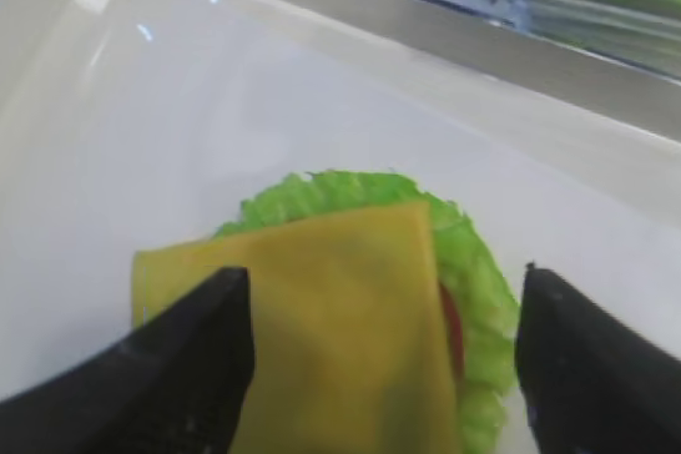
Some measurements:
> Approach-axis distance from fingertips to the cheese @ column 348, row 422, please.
Along the gripper's pointing direction, the cheese @ column 348, row 422 lies ahead of the fingertips by 2.3 centimetres.
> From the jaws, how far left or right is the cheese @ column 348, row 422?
Lining my fingers up with the cheese @ column 348, row 422 takes a sideways move of 0.9 centimetres left.
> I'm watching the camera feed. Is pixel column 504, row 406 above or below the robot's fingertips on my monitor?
Pixel column 504, row 406 appears below the robot's fingertips in the picture.
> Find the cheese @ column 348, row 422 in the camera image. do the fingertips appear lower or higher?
The fingertips are higher in the camera image.
